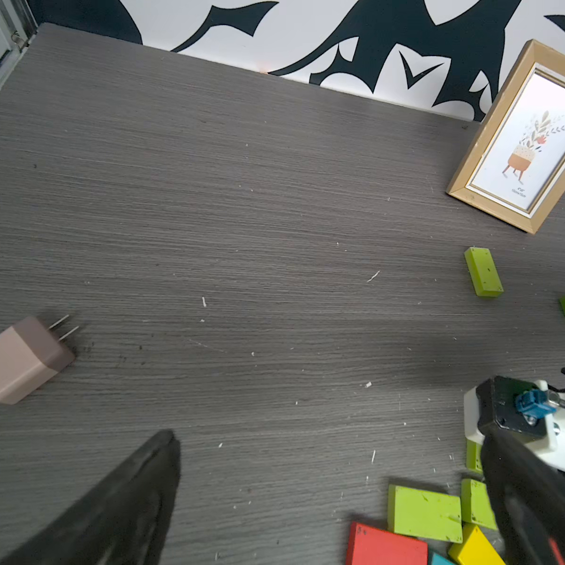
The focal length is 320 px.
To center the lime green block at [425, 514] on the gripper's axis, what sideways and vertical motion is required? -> Move 79 mm to the right and 188 mm down.
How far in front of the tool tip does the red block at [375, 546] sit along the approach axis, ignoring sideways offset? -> 60 mm ahead.
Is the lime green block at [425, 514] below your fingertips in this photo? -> Yes.
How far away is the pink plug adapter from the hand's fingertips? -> I estimate 253 mm.
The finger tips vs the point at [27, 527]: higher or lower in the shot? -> The finger tips are higher in the shot.
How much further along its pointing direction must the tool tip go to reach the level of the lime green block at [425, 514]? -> It's 80 mm.
